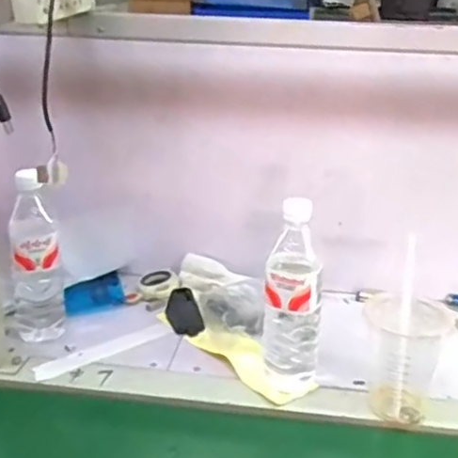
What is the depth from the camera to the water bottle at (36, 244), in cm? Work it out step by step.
Edges: (31, 167), (42, 342)
True span parallel to the image plane ≈ 23.0 cm
Span in pixels = √((42 - 31)² + (342 - 167)²) = 175 px
Focal length ≈ 640 px
Depth = focal length · true span / span in pixels = 640 · 23.0 / 175 = 84.1 cm
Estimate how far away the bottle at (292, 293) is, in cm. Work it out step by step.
Edges: (294, 197), (290, 389)
True span parallel to the image plane ≈ 22.1 cm
Span in pixels = √((294 - 290)² + (389 - 197)²) = 192 px
Depth = focal length · true span / span in pixels = 640 · 22.1 / 192 = 73.7 cm
